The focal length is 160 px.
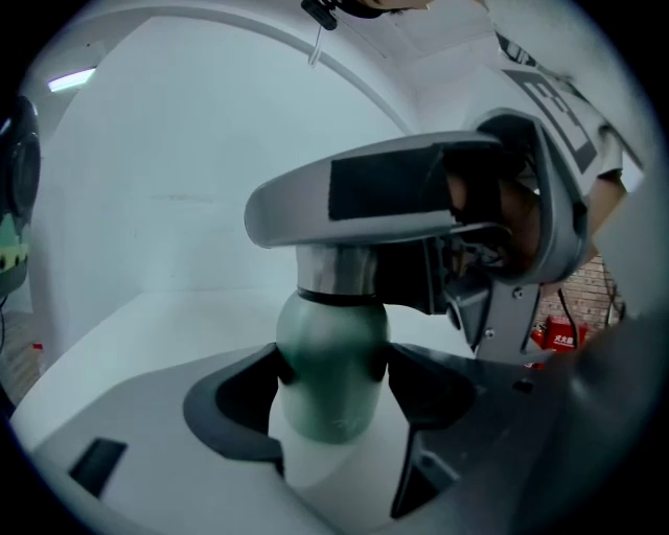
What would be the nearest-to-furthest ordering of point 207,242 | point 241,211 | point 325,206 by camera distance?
point 325,206 → point 207,242 → point 241,211

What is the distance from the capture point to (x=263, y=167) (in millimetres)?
487

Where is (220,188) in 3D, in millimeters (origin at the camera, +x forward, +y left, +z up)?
(408, 361, 255)

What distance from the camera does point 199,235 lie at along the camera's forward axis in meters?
0.387

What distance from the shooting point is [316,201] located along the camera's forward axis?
2.37 inches

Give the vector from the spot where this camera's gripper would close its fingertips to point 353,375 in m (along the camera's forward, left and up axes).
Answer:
(-0.041, -0.002, 0.000)

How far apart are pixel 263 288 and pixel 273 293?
0.055 m

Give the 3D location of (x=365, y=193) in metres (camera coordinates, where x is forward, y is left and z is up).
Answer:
(0.053, -0.011, 0.027)

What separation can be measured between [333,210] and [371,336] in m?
0.060

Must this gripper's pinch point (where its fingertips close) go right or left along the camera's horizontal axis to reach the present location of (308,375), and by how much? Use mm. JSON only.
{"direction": "left", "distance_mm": 20}

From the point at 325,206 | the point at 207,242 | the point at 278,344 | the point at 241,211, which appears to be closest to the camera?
the point at 325,206

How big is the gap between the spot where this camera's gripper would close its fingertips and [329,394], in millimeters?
44

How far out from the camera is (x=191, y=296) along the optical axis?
35.0cm

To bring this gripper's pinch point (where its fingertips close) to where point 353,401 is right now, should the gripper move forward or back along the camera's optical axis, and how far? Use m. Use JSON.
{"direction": "back", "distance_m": 0.039}

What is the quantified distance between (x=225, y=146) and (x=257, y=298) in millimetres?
520

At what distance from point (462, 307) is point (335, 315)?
8.1 centimetres

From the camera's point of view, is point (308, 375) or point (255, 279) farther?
point (255, 279)

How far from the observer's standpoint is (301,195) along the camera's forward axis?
0.204ft

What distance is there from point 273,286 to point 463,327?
1.825 ft

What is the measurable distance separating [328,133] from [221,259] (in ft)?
2.483

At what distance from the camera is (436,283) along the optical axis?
12.2 centimetres

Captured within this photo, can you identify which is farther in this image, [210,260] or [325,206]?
[210,260]

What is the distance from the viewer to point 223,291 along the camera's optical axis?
17.13 inches

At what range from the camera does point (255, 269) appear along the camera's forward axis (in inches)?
19.96

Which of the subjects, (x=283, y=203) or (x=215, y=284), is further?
(x=215, y=284)

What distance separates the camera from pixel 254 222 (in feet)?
0.247

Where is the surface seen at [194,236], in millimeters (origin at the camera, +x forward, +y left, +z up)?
(378, 414, 95)
